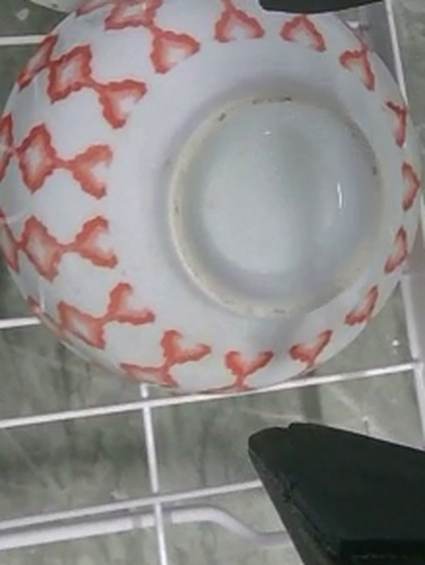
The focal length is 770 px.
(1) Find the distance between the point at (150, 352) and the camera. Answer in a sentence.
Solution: Judging by eye, the point at (150, 352) is 7.0 inches from the camera.
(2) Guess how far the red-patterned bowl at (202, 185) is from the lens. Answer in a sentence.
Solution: The depth of the red-patterned bowl at (202, 185) is 6.2 inches.
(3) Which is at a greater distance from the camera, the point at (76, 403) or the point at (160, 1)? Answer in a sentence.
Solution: Between the point at (76, 403) and the point at (160, 1), the one lying at greater depth is the point at (76, 403).
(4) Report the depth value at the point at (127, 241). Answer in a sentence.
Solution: The point at (127, 241) sits 6.5 inches from the camera.
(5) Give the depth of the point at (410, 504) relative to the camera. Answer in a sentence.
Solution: The point at (410, 504) is at a depth of 4.7 inches.
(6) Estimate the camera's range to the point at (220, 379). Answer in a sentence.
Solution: The camera's distance to the point at (220, 379) comes out to 7.3 inches.
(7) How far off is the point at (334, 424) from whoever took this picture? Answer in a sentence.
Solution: The camera sees the point at (334, 424) at a depth of 11.1 inches.
